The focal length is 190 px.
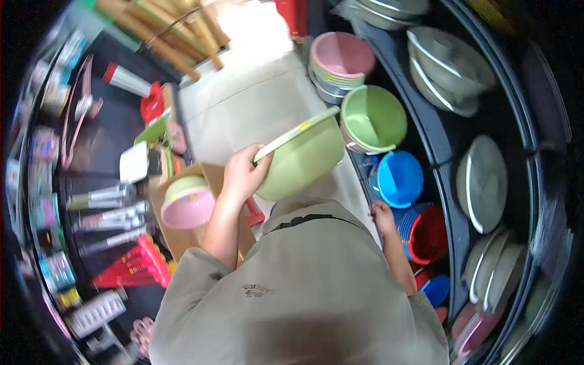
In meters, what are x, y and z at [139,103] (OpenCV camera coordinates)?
(-1.686, -0.891, 1.397)

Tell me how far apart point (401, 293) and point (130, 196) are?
129.9cm

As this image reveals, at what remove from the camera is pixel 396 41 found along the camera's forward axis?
0.446 metres

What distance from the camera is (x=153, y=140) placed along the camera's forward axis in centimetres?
135.0

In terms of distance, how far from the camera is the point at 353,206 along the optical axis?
1404 mm

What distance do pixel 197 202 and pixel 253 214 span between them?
546 millimetres

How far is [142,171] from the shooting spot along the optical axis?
2.954 feet

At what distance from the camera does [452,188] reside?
48.7 cm

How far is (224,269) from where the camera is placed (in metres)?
0.337

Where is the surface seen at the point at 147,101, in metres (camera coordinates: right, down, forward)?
(-1.503, -0.866, 1.370)

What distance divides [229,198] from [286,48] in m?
1.724

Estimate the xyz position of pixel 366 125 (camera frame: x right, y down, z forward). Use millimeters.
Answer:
(519, -419, 1211)

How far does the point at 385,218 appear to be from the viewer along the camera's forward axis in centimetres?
54.4

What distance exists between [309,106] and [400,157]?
80.7cm

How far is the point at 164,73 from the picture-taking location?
5.069 ft

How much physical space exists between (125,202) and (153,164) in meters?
0.419

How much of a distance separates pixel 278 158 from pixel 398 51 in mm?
591

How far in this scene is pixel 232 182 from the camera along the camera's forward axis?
334 mm
